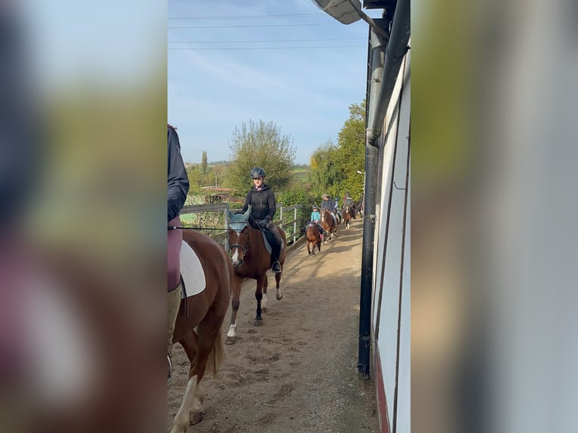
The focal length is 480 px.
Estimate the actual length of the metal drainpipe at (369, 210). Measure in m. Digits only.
3.21
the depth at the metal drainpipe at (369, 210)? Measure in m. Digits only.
4.59
